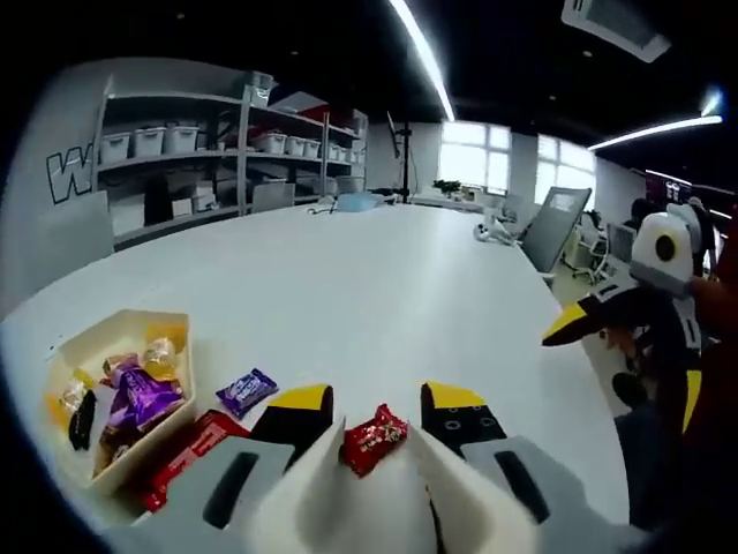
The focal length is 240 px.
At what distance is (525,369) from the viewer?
179mm

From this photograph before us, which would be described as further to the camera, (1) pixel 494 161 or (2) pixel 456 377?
(1) pixel 494 161

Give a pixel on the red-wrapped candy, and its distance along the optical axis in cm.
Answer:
(375, 438), 11.4 cm

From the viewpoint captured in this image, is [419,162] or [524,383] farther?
[419,162]

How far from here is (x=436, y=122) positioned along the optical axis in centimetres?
454.6

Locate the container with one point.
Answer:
(170,432)

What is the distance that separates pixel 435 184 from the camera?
3.458 metres

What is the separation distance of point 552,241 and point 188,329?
975 millimetres

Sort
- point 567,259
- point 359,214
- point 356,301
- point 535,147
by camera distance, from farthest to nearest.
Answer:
1. point 535,147
2. point 567,259
3. point 359,214
4. point 356,301

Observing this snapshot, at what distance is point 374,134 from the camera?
186.48 inches

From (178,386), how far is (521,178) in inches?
230.66

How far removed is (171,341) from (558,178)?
6.065 meters

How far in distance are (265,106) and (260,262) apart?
2.493 m

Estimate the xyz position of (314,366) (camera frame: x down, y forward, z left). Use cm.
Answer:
(7.2, 18.6, 4.9)

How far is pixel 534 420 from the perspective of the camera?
0.415 ft

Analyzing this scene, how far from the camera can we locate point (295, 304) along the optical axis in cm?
28.1

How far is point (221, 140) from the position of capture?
205.5cm

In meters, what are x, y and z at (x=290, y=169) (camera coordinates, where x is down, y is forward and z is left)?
(-1.582, 3.134, 1.225)

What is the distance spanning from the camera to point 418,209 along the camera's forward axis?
1362mm
